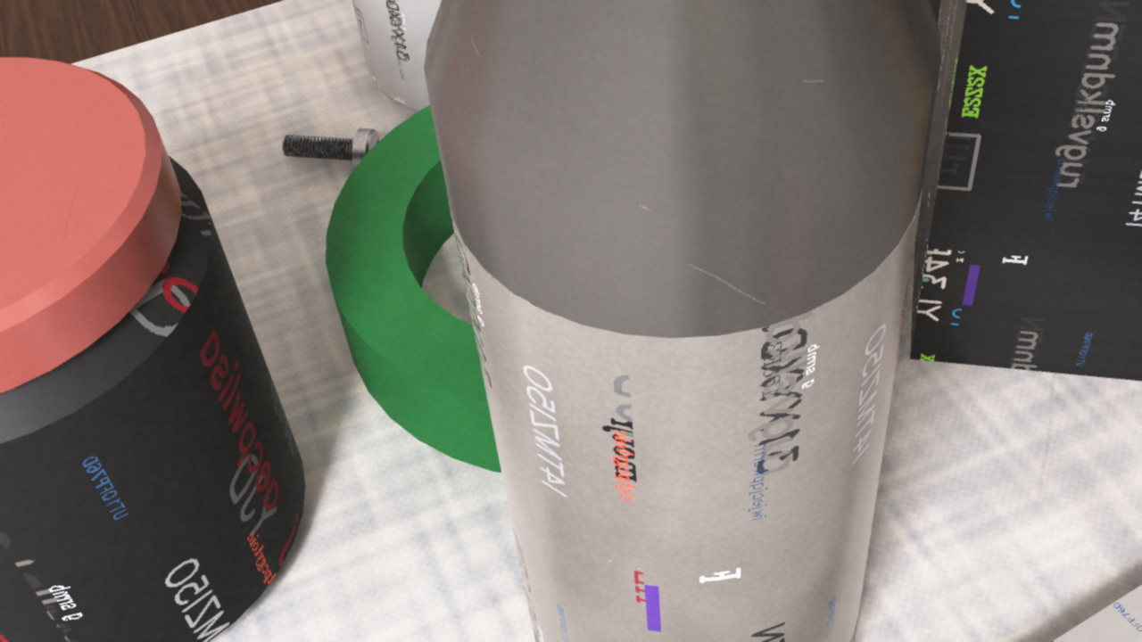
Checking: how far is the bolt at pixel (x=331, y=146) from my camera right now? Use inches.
14.0 inches or so.
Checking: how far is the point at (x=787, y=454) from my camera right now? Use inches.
7.0 inches or so.
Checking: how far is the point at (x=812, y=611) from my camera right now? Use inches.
8.4 inches or so.
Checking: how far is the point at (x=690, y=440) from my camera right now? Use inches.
6.7 inches or so.
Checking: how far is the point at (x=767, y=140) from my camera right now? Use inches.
5.5 inches or so.
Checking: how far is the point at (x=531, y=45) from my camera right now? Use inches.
5.6 inches or so.
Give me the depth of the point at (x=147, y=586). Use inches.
Around 9.5 inches.
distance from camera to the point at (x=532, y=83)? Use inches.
Depth: 5.6 inches.
